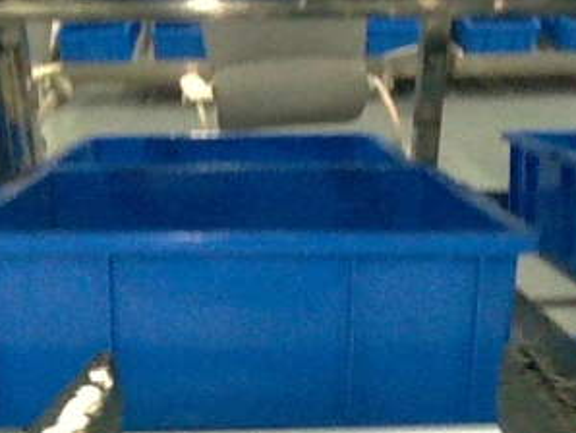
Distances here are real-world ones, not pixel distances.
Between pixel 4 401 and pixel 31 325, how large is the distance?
72 mm

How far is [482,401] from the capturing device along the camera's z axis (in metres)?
0.650

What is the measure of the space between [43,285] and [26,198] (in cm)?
24.0

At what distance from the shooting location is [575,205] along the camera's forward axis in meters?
1.042

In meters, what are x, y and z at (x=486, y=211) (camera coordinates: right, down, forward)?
(0.171, -0.005, 0.685)

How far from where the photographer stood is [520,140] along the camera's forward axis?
1.189m

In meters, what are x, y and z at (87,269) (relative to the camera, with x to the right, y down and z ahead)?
(-0.156, 0.041, 0.598)

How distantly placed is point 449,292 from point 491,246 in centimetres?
5.0

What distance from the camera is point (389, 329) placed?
2.058ft

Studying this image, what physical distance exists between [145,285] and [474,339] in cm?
26.6

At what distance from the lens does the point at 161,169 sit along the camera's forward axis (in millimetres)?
931

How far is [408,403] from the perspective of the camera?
64.8 centimetres

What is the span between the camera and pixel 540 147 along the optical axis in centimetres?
111.9

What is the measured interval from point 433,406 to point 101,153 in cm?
74.8

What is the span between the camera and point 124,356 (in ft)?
2.032

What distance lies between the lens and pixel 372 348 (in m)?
0.631

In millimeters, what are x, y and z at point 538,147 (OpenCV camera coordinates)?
(356, -99, 1127)
